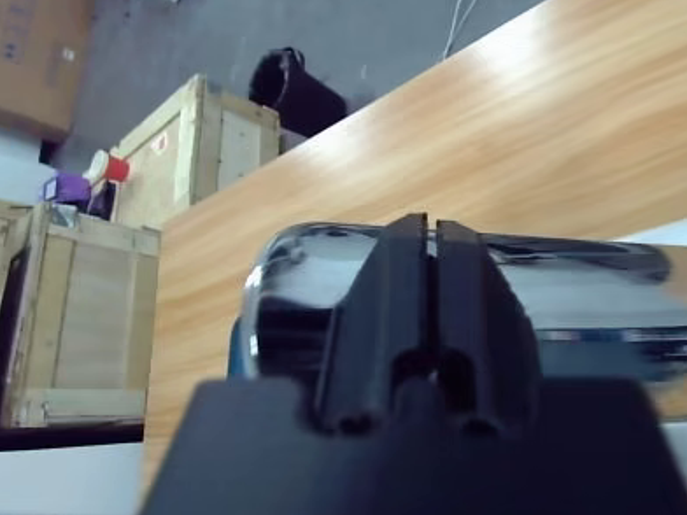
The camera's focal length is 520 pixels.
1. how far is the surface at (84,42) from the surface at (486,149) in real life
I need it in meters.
That's roughly 4.663 meters.
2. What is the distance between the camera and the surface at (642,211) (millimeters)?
I'd say 374 millimeters.
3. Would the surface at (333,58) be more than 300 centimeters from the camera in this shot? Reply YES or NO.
NO
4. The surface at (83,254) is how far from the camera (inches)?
Its depth is about 44.5 inches.
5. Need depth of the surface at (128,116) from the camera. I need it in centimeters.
About 344.7 centimeters from the camera.
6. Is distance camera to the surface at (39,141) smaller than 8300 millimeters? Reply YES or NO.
YES
